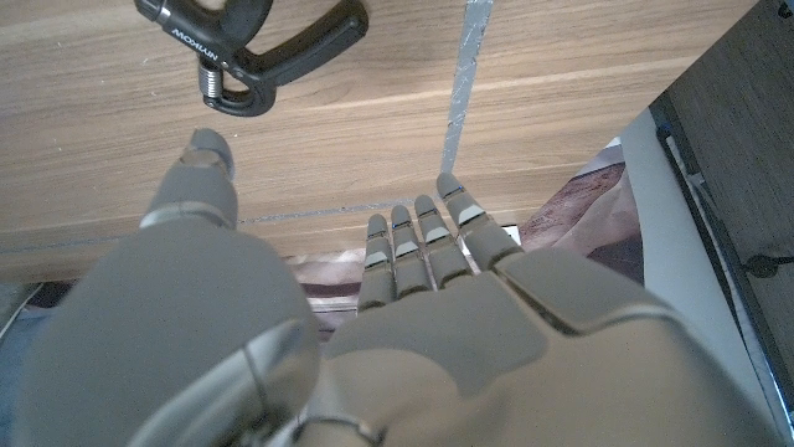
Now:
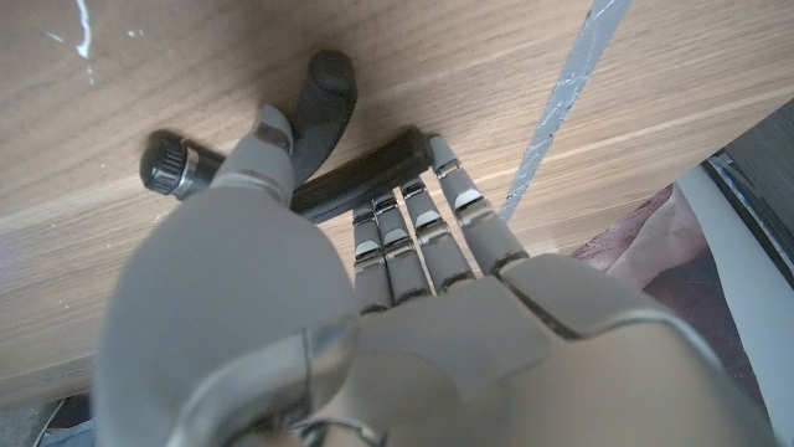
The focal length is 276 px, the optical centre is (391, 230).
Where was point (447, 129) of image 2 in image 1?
[382, 28]
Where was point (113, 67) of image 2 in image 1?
out of view
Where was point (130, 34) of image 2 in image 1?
out of view
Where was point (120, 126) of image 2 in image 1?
out of view
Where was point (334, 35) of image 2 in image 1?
out of view
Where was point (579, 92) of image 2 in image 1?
[488, 16]
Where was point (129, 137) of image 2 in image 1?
out of view
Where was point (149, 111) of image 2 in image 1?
out of view
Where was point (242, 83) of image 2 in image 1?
out of view
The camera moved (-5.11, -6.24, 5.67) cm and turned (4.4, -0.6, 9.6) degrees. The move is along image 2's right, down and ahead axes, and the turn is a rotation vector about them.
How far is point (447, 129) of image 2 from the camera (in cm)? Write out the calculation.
Match in image 1: (382, 28)
Lens distortion: small, but non-square pixels can throw off triangulation
Depth ≈ 14.2 cm
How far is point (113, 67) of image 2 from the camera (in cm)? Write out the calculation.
Match in image 1: out of view, so can't triangulate
Depth ≈ 8.3 cm
